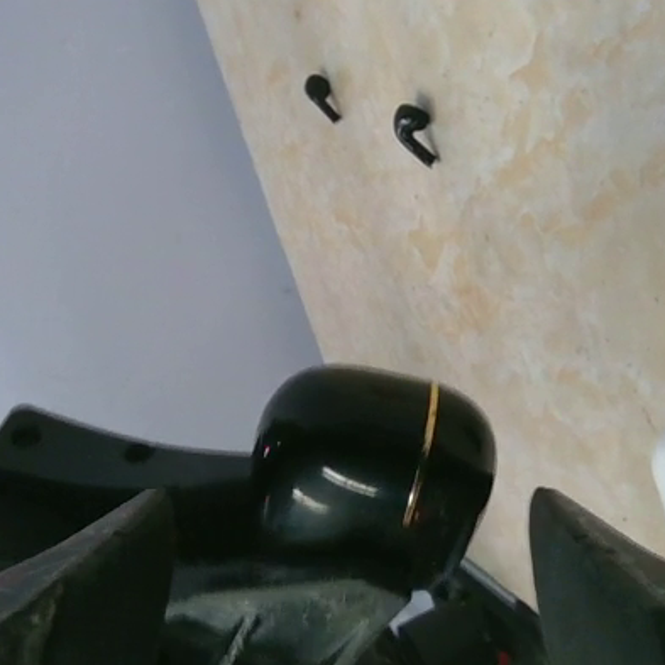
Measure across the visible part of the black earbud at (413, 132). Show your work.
Physical size ≈ 2.5 cm
Edges: (409, 103), (418, 158)
Size in the image = √((418 - 409)² + (158 - 103)²) = 56 px
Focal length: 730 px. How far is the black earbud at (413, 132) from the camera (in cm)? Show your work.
Distance = focal length · physical size / size in the image = 730 · 2.5 / 56 = 32.6 cm
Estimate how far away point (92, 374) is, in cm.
71.5
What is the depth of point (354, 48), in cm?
39.2
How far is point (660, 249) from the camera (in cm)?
24.0
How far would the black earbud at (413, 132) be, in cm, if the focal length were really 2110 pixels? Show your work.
Distance = focal length · physical size / size in the image = 2110 · 2.5 / 56 = 94.2 cm
